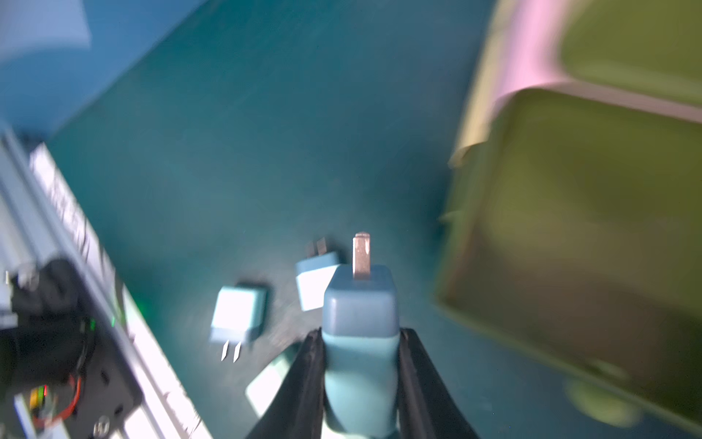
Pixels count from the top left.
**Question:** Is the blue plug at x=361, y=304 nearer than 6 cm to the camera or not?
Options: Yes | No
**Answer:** No

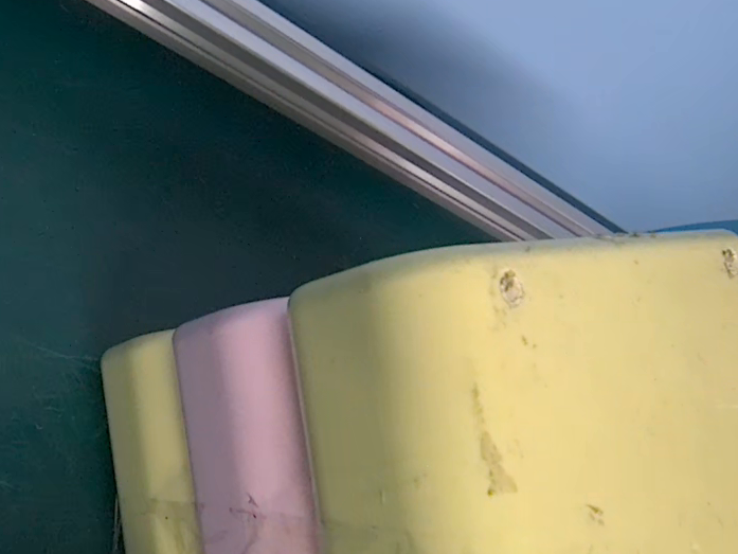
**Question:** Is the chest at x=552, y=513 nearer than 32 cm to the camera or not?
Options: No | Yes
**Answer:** Yes

